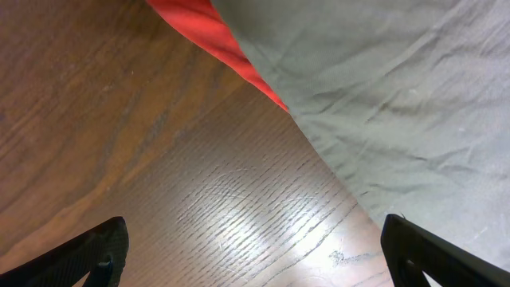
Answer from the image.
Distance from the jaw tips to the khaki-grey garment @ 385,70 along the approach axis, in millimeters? ~127 mm.
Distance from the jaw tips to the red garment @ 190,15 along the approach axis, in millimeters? ~131 mm.
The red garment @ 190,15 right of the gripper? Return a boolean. False
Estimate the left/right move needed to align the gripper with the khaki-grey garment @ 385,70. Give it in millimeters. 99 mm to the right.
